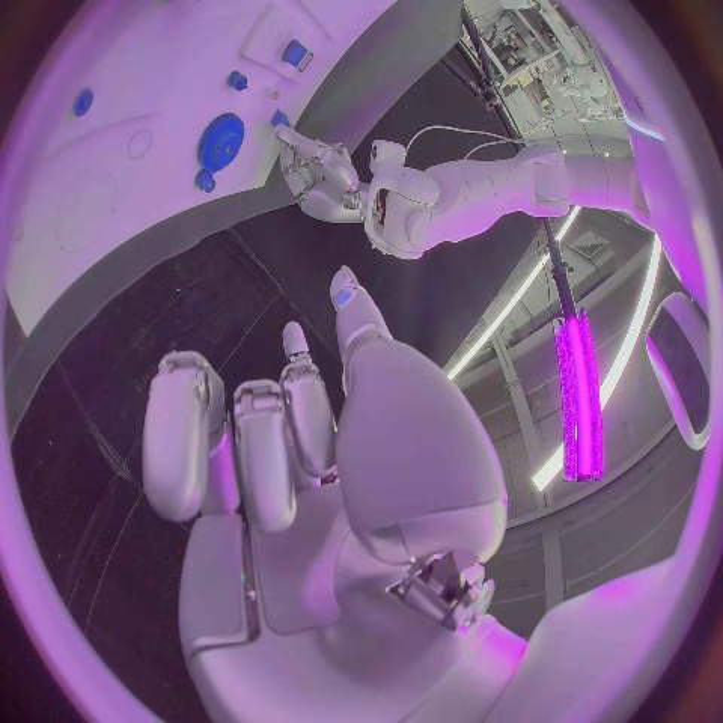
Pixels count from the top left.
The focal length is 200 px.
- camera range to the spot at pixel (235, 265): 75.5 cm.
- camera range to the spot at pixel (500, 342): 230.2 cm.
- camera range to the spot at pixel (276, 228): 81.2 cm.
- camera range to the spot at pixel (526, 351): 232.5 cm.
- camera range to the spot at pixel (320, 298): 101.3 cm.
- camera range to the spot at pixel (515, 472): 193.0 cm.
